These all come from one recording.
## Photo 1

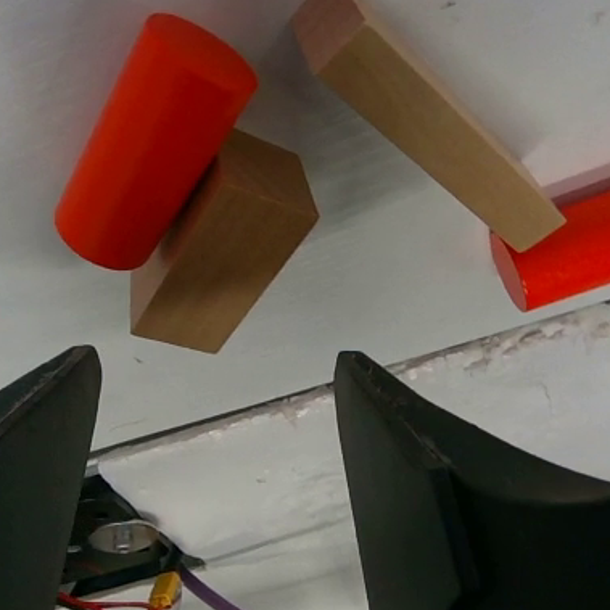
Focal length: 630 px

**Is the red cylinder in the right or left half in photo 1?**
Left

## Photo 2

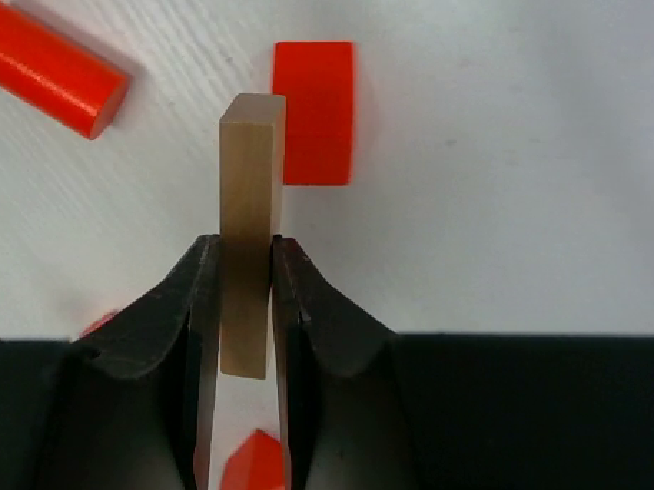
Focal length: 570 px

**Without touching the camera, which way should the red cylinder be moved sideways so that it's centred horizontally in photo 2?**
Right

